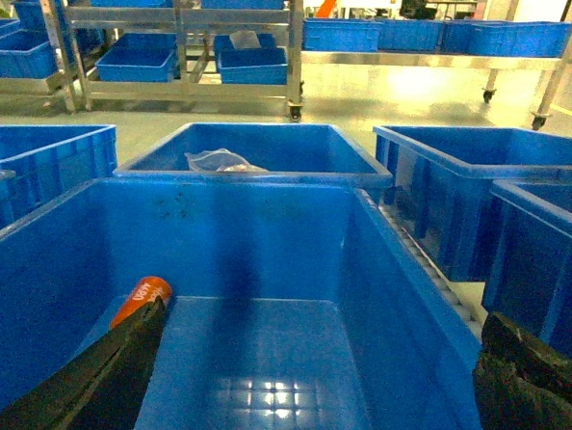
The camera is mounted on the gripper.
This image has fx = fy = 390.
**Question:** how far left or right do the fingers have to go to be in line with the large bright-blue shelf container at pixel (530,282)
[1] 27.0 centimeters to the right [2] 27.0 centimeters to the left
**Answer:** 1

**Question:** Please state the horizontal and vertical adjustment that aligns the gripper's axis with the large bright-blue crate at pixel (309,330).
[1] 3.3 centimeters to the right, 25.8 centimeters up [2] 3.3 centimeters to the left, 25.8 centimeters up [3] 3.3 centimeters to the left, 25.8 centimeters down [4] 3.3 centimeters to the right, 25.8 centimeters down
**Answer:** 4

**Question:** How much does the wrist need to advance for the fingertips to be even with the large bright-blue shelf container at pixel (530,282)?
[1] 47.0 centimeters [2] 26.4 centimeters
**Answer:** 2

**Question:** Please estimate how far the large bright-blue crate at pixel (309,330) lies ahead of the gripper tips along its pointing axis.
[1] 15.1 centimeters [2] 26.1 centimeters [3] 8.8 centimeters
**Answer:** 2

